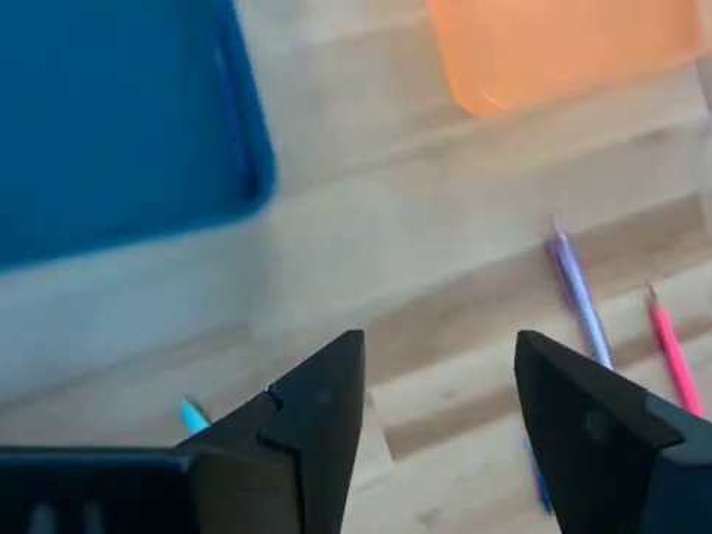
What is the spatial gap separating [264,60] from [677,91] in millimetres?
243

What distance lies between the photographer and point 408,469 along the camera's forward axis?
26.4cm

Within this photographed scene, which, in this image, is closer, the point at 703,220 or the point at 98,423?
the point at 98,423

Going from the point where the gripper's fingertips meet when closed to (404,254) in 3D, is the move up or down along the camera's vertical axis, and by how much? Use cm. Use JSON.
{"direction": "up", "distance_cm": 2.7}

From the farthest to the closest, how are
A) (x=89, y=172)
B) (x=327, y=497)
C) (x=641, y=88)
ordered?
(x=641, y=88)
(x=89, y=172)
(x=327, y=497)

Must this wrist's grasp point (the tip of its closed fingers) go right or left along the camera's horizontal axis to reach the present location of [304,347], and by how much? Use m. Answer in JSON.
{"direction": "left", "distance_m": 0.048}

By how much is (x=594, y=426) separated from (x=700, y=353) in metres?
0.282

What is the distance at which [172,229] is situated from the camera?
24.5 centimetres

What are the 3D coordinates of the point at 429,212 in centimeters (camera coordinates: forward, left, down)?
(26.0, -4.0, -2.9)

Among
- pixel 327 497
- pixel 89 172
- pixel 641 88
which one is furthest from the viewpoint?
pixel 641 88

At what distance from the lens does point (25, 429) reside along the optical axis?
24.3 centimetres

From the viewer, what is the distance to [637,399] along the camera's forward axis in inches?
2.72

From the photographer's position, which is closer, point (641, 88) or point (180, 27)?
point (180, 27)

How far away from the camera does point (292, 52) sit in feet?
0.814

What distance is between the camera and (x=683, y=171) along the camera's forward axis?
0.276m

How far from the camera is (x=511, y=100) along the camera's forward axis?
0.262 metres

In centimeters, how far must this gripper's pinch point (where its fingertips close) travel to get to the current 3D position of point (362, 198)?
15.9

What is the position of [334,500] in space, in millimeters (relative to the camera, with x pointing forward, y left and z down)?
(78, 3, 38)

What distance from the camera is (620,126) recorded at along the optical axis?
0.886 feet

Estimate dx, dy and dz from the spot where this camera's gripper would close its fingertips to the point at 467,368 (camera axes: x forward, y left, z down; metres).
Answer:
(0.158, -0.042, 0.037)

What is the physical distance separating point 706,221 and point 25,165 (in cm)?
37.5

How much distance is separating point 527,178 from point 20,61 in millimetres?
255

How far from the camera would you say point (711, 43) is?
0.275 metres

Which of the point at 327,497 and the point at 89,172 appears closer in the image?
the point at 327,497

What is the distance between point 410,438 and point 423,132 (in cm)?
16.8

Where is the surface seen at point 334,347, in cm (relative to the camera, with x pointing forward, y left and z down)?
(9.5, 0.4, 1.6)

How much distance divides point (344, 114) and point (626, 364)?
0.221 m
